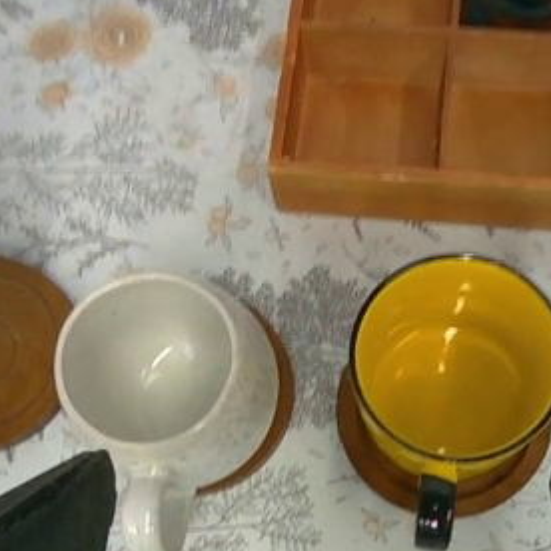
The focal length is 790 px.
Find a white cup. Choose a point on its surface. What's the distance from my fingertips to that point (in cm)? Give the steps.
Where the fingertips would meet: at (332, 470), depth ≈ 14.9 cm
White cup: at (166, 378), depth ≈ 40.1 cm
Forward = object depth − fingertip depth = 40.1 − 14.9 = 25.2 cm
Right of the fingertips ≈ -8.6 cm
Down from the fingertips ≈ -1.6 cm
Total distance = √(forward² + right² + down²) = √(25.2² + (-8.6)² + (-1.6)²) = 26.7 cm
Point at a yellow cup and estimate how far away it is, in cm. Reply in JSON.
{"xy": [460, 354], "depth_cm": 40.2}
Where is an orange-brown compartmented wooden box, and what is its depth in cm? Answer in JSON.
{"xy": [416, 114], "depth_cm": 44.7}
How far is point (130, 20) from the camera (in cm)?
47.8
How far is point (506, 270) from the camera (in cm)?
32.3
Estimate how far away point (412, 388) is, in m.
0.401
